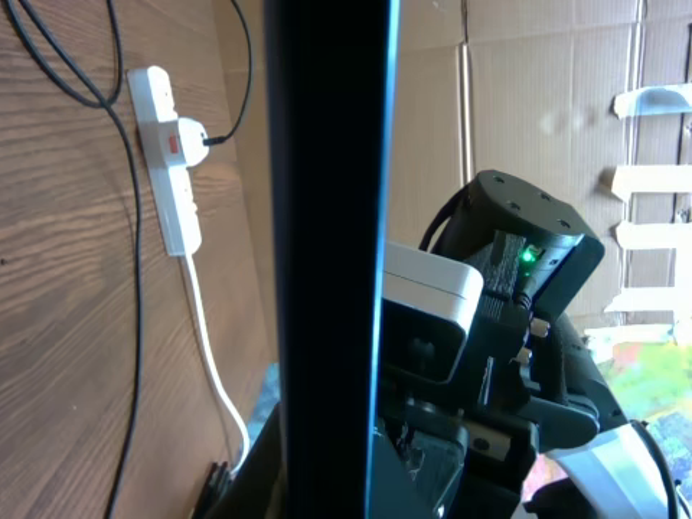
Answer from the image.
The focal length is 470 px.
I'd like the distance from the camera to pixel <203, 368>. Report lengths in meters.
0.612 metres.
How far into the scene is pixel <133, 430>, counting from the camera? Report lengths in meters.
0.418 metres.
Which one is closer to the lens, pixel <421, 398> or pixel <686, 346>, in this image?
Pixel <421, 398>.
